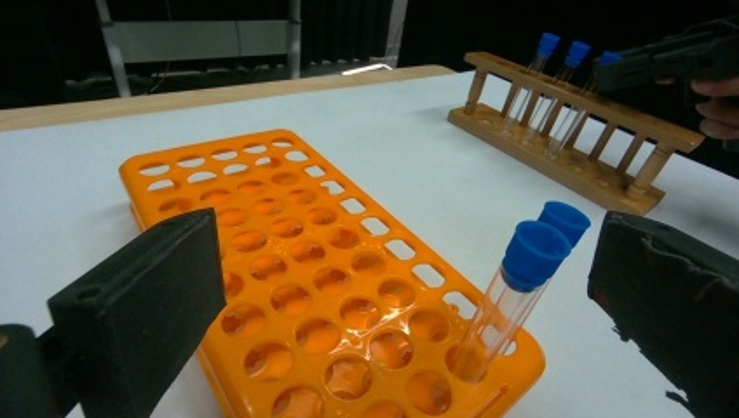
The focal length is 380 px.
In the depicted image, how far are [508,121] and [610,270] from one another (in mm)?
434

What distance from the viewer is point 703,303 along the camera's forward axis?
61 millimetres

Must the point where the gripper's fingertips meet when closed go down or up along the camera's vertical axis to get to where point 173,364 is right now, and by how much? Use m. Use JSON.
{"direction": "down", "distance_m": 0.021}

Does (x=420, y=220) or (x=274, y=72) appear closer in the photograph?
(x=420, y=220)

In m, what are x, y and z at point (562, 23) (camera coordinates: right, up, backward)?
(0.546, 0.529, -1.066)

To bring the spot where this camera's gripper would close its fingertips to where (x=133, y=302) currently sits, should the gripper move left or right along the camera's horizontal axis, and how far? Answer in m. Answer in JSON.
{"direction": "left", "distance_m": 0.046}

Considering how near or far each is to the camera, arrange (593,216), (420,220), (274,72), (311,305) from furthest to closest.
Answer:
(274,72), (593,216), (420,220), (311,305)

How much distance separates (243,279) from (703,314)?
163 millimetres

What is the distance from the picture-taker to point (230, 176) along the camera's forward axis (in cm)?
24.2

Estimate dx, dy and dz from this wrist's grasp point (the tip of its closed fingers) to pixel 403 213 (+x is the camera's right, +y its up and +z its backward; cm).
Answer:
(1.9, 0.4, -20.5)

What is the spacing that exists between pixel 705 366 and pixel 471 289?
0.435 feet

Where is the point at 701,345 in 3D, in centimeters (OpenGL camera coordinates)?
(5.5, -2.2, -6.2)

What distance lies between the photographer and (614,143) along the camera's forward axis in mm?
503

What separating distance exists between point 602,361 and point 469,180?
7.77 inches

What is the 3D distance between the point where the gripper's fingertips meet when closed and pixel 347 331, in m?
0.069

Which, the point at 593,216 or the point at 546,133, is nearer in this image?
the point at 593,216

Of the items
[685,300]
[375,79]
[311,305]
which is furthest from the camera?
[375,79]

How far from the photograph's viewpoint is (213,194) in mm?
229

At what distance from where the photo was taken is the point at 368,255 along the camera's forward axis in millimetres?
203

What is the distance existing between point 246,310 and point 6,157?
28.7cm

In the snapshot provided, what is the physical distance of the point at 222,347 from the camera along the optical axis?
0.486 ft

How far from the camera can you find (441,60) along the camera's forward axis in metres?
1.493

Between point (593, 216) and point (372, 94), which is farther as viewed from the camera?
point (372, 94)

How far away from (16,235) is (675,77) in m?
0.505

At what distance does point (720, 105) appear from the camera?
31.6 cm

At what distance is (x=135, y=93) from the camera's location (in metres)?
1.744

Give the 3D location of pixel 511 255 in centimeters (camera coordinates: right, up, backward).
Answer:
(4.3, -1.4, -11.6)
